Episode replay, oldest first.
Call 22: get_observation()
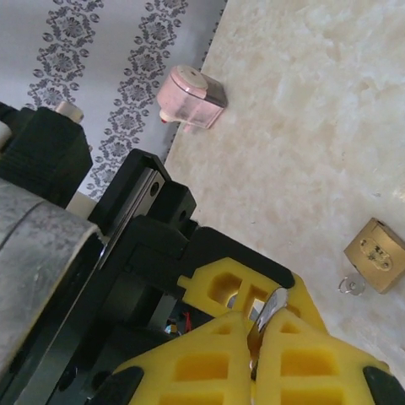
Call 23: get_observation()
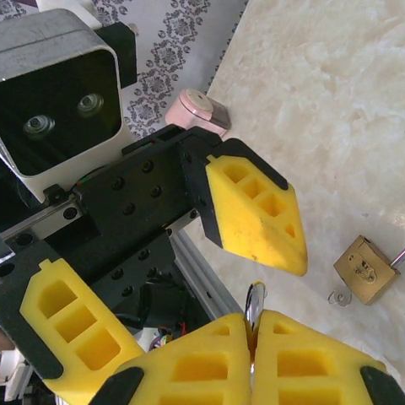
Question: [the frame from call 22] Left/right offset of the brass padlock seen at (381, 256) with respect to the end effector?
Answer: It's 10.4 cm to the right.

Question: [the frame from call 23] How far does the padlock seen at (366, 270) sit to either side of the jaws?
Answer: About 10.2 cm to the right, I think.

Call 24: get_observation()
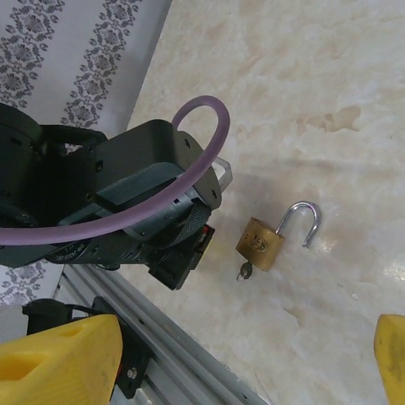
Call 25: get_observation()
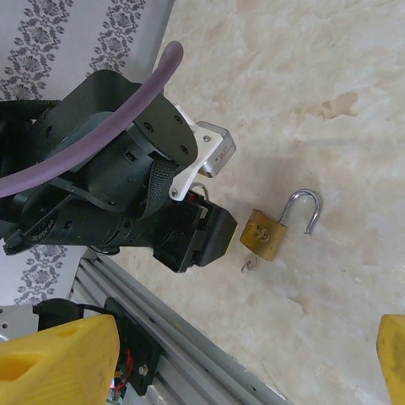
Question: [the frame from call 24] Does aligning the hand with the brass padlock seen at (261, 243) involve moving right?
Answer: yep

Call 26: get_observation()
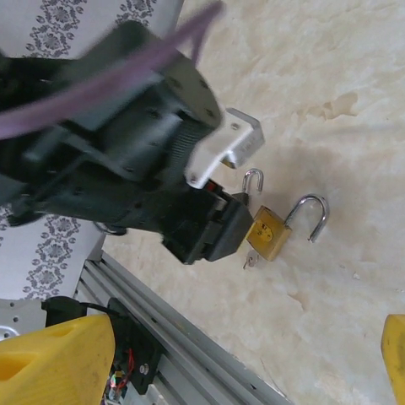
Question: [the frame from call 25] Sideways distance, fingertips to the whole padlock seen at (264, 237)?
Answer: 1.9 cm to the right to line up with the whole padlock seen at (264, 237).

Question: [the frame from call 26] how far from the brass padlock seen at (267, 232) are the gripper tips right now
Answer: That's about 24.2 cm.

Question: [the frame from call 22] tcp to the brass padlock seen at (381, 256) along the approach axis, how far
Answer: It's 14.4 cm.

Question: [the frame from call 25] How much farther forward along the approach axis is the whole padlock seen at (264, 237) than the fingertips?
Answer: Roughly 21.7 cm ahead of the tips.

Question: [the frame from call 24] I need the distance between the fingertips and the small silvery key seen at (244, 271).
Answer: About 26.3 cm.

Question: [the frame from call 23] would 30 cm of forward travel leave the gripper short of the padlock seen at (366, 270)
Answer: nope

